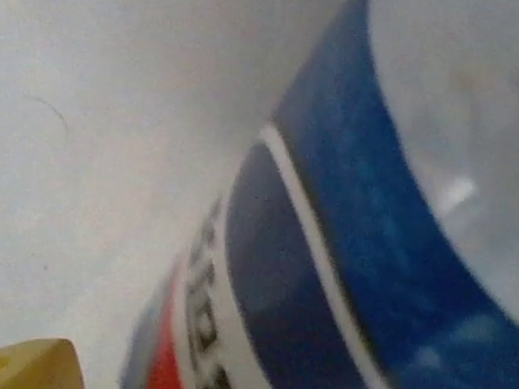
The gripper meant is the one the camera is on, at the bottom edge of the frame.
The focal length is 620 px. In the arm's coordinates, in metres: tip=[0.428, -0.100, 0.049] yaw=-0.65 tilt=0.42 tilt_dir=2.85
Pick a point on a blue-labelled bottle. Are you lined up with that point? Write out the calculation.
Blue-labelled bottle: pixel (361, 355)
Spot straight below the gripper: (351, 371)
Gap right in the image ~ 0.008 m
Gap up in the image ~ 0.030 m
Image right, in the arm's axes = (cos(yaw), sin(yaw)) = (cos(-0.65), sin(-0.65)) = (0.796, -0.605)
Image up, in the arm's axes = (-sin(yaw), cos(yaw)) = (0.605, 0.796)
Move = gap right * image right + gap up * image up = 0.008 * (0.796, -0.605) + 0.030 * (0.605, 0.796) = (0.025, 0.019) m
Goal = tip + move = (0.428, -0.100) + (0.025, 0.019) = (0.453, -0.081) m
Distance to move = sqrt(0.025**2 + 0.019**2) = 0.031 m
Lined up (within 0.02 m)? 0.031 >= 0.02, so no
